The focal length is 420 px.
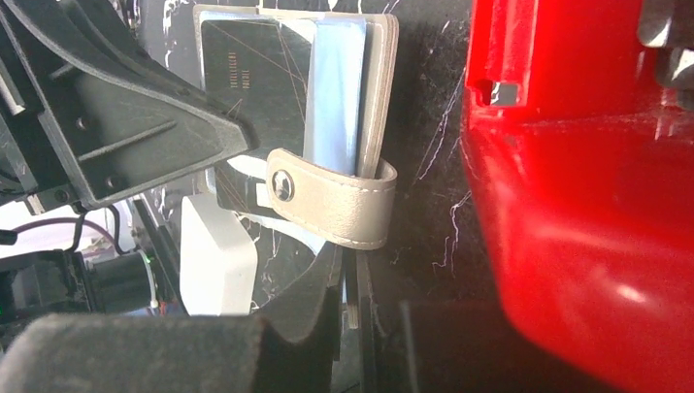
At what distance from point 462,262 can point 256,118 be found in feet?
0.339

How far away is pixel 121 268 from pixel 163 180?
11.84 inches

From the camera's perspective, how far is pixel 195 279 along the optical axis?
29.1cm

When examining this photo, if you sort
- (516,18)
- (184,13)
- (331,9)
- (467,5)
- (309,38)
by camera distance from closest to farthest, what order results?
1. (516,18)
2. (467,5)
3. (309,38)
4. (331,9)
5. (184,13)

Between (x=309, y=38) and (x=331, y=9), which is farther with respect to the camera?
(x=331, y=9)

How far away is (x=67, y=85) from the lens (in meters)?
0.190

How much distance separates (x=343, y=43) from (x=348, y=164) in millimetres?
35

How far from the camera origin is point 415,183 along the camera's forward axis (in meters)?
0.141

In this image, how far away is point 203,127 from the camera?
18.5cm

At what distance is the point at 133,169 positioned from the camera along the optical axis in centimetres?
19.9

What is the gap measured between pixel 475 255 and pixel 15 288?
416 mm

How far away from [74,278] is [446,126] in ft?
1.367

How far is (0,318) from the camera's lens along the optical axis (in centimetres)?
35.8

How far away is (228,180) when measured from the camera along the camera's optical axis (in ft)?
0.662

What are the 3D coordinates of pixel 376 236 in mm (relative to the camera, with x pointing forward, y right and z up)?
(124, 9, -12)

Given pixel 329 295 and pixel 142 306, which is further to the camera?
pixel 142 306

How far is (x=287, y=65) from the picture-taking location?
0.152 m

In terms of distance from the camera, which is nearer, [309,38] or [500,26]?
[500,26]

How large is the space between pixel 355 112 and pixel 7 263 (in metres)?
0.413

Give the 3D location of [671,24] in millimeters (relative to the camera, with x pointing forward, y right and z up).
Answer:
(72, 57, 30)

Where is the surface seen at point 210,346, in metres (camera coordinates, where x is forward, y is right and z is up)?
(0.032, -0.010, -0.011)

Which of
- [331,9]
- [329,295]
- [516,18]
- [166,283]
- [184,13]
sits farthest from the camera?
[166,283]

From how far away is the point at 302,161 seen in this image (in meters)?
0.129
